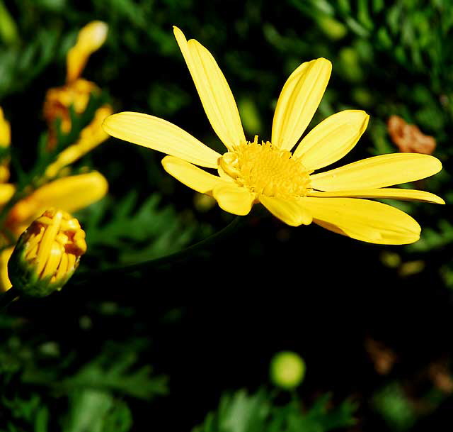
Prompt: Out of the spot at (3,35) and the flower center disc, which one is the farther away?
[A] the spot at (3,35) [B] the flower center disc
Response: [A]

Prompt: i need the depth for the small green bud at (287,369)
[A] 0.496 m [B] 0.229 m
Response: [B]

Prompt: Which one's further back, the yellow flower bud at (47,254) or the yellow daisy flower at (279,160)?
[A] the yellow flower bud [B] the yellow daisy flower
Response: [B]

Prompt: Estimate the camera's range to the spot at (353,137).
[A] 0.604 m [B] 0.098 m [C] 0.330 m [D] 0.180 m
Response: [D]

Prompt: At what distance from the camera does the yellow petal at (383,194) appear?
[A] 0.073 m [B] 0.155 m
Response: [B]

Prompt: Find the depth of the spot at (352,298).
[A] 0.129 m [B] 0.185 m [C] 0.090 m [D] 0.266 m
Response: [D]

Prompt: Measure the flower center disc at (266,169) to the yellow daisy flower at (279,160), straight line.
Response: 0.004 m

